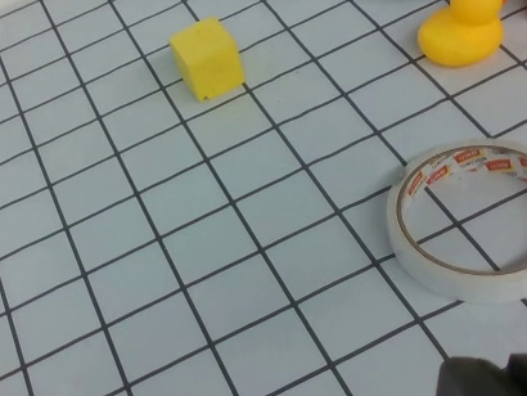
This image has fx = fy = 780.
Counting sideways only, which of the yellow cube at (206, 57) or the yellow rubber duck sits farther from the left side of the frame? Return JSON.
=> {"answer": "the yellow rubber duck"}
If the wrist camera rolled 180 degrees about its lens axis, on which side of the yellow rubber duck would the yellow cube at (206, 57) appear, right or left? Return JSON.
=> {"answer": "right"}
